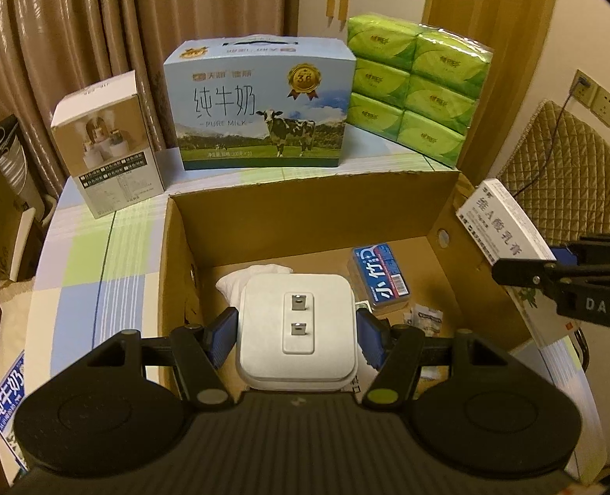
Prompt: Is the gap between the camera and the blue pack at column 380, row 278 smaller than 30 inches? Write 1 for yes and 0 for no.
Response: 1

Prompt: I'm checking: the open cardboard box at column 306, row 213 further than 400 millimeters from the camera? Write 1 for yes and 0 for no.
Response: 0

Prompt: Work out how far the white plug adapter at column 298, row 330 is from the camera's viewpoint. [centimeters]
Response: 13.3 centimeters.

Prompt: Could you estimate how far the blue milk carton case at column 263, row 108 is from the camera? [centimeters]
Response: 39.8 centimeters.

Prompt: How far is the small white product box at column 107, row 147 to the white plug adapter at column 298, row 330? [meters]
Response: 0.376 meters.

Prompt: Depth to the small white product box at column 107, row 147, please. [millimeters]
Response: 321 millimeters.

